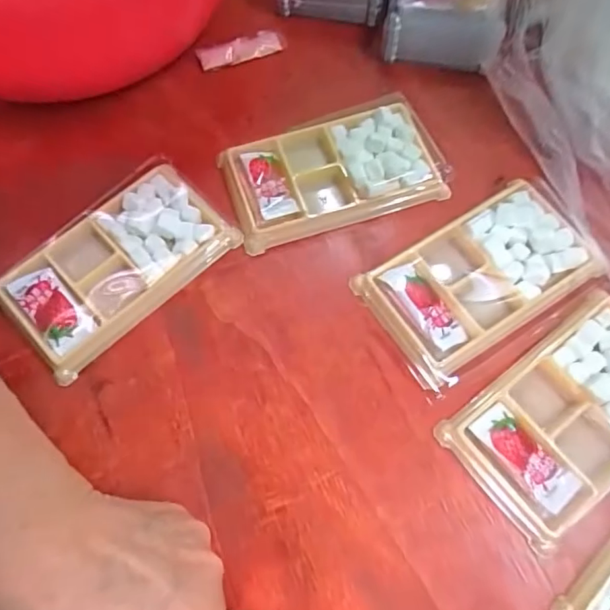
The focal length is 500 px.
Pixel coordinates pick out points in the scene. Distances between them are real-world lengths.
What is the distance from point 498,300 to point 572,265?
5.2cm

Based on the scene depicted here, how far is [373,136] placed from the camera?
326mm

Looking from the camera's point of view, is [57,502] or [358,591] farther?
[358,591]

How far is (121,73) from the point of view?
31.3 cm

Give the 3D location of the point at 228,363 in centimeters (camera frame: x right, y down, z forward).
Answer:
(-4.5, 3.4, 28.9)

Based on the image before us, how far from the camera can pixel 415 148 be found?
1.073ft

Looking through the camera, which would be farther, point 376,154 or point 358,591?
point 376,154

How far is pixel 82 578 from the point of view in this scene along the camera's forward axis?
0.587 feet

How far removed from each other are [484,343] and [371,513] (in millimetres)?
112

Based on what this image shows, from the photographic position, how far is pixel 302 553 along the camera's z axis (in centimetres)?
25.3

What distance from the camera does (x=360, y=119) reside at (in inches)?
13.18

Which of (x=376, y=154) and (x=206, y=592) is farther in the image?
(x=376, y=154)

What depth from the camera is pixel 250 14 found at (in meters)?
0.377

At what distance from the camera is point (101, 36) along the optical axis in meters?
0.272

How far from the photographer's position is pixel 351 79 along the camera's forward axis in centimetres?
35.8

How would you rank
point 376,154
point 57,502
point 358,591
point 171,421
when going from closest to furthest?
point 57,502 → point 358,591 → point 171,421 → point 376,154

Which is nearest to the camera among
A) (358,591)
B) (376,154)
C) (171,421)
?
(358,591)

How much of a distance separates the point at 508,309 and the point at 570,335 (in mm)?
37

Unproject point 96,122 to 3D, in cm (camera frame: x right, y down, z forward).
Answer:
(-14.6, -12.8, 35.3)

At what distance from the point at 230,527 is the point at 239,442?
4.3 cm

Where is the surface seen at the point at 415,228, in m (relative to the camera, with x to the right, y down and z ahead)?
(0.071, -0.049, 0.324)

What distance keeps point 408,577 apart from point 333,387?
0.335 feet

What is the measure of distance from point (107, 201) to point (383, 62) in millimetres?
214
